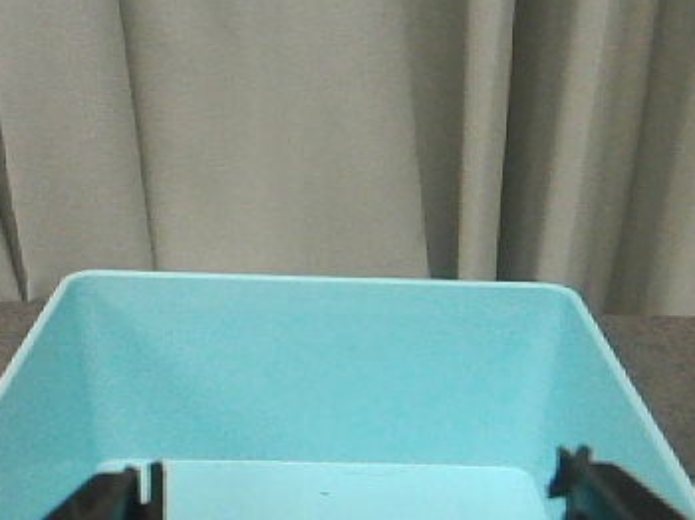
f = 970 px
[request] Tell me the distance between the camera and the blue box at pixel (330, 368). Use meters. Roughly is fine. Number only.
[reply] 0.47
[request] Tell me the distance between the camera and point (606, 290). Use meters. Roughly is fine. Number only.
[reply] 0.73
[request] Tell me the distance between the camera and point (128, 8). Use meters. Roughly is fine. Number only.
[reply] 0.60
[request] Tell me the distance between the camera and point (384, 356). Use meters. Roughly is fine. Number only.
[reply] 0.47
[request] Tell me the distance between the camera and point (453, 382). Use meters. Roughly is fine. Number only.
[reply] 0.47
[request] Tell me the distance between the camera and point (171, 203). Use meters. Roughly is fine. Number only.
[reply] 0.66
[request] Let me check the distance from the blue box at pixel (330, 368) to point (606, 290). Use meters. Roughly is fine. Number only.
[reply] 0.33
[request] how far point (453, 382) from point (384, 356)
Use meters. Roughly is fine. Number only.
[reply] 0.04
